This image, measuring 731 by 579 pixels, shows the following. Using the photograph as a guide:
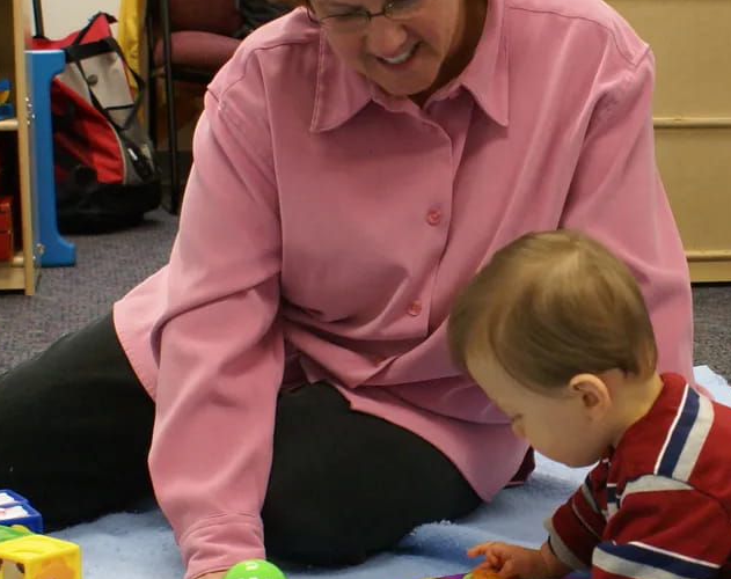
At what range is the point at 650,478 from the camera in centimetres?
94

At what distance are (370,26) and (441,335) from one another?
12.0 inches

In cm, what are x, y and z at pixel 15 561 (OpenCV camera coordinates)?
(-30, 24, 122)

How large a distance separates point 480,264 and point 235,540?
0.33 m

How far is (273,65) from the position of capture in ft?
4.17

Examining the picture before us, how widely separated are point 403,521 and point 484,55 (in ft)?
1.48

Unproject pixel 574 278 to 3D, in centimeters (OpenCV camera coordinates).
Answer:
(14, -1, 93)

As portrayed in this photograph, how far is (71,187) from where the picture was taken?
3.38m

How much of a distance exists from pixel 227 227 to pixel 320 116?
135 millimetres

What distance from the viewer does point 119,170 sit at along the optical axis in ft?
11.2

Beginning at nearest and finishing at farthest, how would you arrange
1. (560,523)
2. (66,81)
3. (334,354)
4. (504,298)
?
(504,298), (560,523), (334,354), (66,81)

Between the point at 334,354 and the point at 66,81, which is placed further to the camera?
the point at 66,81

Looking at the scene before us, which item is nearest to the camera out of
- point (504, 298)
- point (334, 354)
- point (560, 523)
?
point (504, 298)

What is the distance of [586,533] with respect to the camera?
1.13m

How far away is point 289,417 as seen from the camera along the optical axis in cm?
134

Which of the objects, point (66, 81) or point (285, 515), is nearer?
point (285, 515)

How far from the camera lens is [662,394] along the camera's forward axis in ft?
3.22

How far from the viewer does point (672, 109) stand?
260 cm

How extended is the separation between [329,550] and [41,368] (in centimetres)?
39

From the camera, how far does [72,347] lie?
1.49 meters

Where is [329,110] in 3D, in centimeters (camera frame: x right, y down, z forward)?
(-3, -16, 125)

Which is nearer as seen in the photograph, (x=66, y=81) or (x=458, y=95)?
(x=458, y=95)

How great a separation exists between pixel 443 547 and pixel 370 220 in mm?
344
